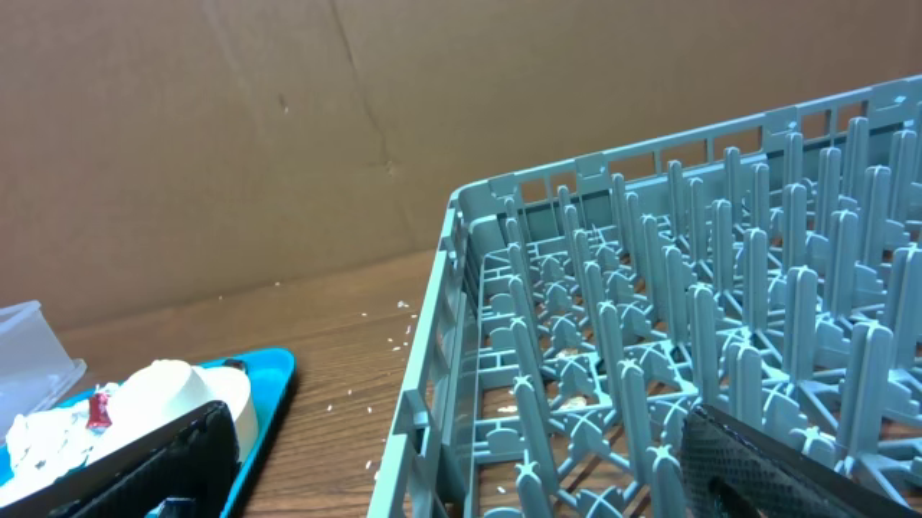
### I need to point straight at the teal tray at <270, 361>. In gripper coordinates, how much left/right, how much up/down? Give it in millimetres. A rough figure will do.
Left by 192 mm / down by 222 mm

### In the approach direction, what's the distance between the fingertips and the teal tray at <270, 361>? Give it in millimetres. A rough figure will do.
313 mm

